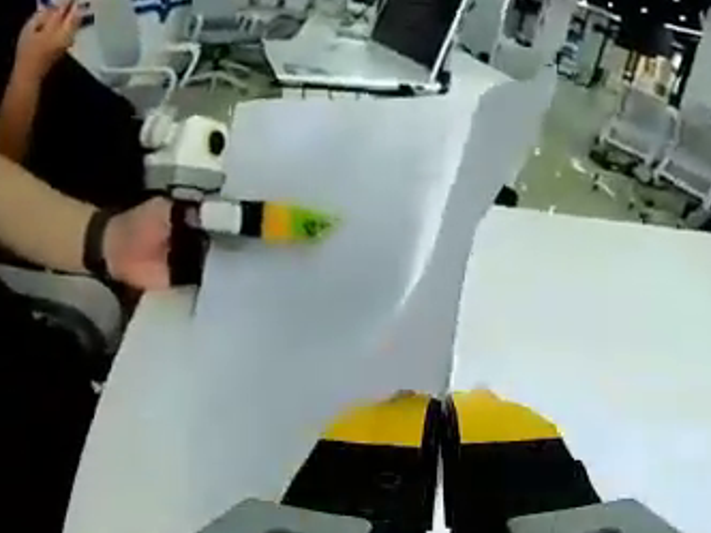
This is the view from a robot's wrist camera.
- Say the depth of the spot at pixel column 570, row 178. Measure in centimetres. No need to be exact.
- around 332 cm
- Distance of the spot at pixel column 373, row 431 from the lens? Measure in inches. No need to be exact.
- around 4 in
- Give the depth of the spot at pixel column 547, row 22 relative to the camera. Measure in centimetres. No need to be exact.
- around 410 cm
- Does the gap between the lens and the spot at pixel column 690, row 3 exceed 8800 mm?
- no
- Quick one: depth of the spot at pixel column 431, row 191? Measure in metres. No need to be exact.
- around 0.30 m
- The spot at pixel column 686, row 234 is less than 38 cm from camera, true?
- no
